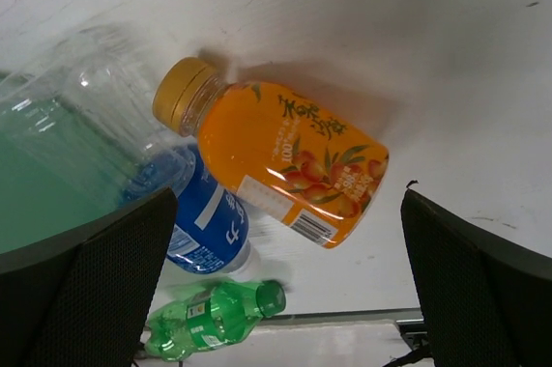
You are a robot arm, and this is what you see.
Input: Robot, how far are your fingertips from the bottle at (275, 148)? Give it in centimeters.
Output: 3.2 centimeters
